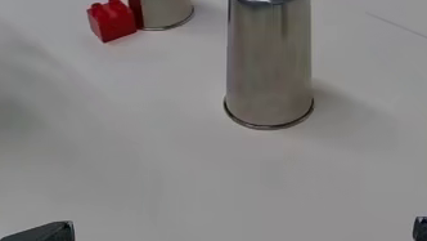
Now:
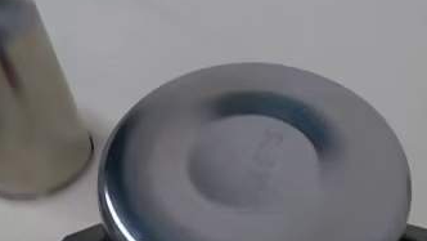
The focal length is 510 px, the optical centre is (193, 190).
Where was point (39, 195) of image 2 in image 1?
[161, 28]
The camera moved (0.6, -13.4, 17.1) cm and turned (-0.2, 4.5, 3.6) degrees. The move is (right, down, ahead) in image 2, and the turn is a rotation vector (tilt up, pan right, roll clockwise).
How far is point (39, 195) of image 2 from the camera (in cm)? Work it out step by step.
Same point in image 1: (161, 28)
Lens distortion: small
With the camera's turn undone = (161, 28) rotated by (0.2, -4.5, -3.6) degrees = (110, 28)
Disparity in y = 28 - 195 = -167 px
Pixels from centre = 28 - 190 = -162 px
Depth = (focal length * move down - pixels from centre * move ahead) / disparity = (510 * (-13.4) - (-162) * 17.1) / (-167) = (-6834 - (-2770.2)) / (-167) = -4063.8 / (-167) = 24.3 cm
